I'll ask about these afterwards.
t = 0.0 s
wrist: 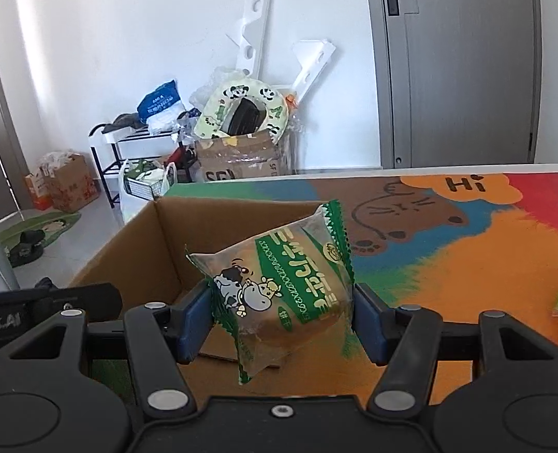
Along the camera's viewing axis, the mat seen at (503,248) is 0.34 metres out.
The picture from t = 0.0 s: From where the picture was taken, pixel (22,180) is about 2.34 metres away.
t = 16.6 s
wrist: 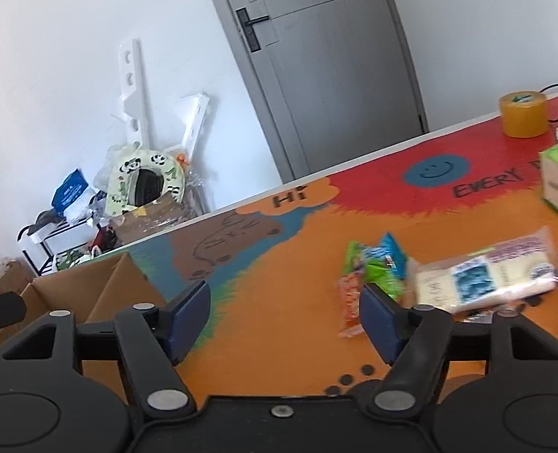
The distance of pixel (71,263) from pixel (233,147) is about 1.04 metres.
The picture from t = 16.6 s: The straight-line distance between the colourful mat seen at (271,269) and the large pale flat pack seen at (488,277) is 0.24 metres.
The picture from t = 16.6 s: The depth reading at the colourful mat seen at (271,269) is 0.43 metres.
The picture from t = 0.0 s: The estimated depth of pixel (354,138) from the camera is 1.90 metres.
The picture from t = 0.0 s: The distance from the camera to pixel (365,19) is 1.57 metres.
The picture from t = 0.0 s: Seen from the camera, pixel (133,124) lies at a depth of 1.98 metres.
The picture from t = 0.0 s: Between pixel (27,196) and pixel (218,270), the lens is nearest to pixel (218,270).
